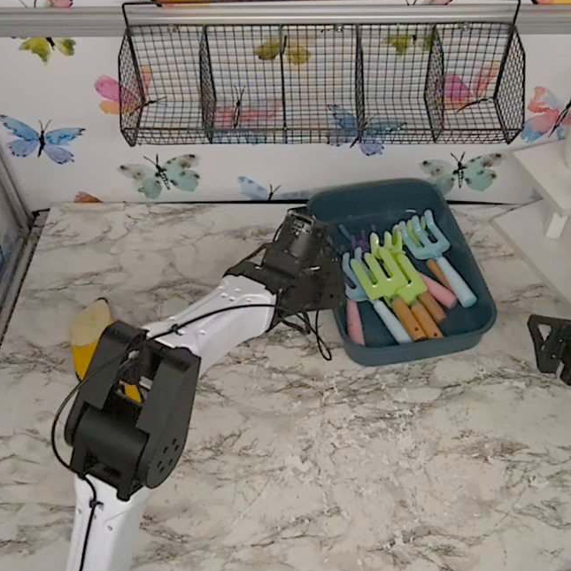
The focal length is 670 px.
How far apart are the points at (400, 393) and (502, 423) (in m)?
0.153
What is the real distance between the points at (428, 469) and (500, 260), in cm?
42.0
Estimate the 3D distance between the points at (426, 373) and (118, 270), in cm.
55.2
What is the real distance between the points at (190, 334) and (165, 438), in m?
0.098
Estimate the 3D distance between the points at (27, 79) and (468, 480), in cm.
89.7
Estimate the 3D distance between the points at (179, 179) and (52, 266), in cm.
27.4
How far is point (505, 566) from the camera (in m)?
0.850
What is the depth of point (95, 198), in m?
1.269
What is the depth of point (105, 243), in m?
1.207
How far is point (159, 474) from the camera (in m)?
0.593
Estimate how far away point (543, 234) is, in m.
1.184
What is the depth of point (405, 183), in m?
1.210
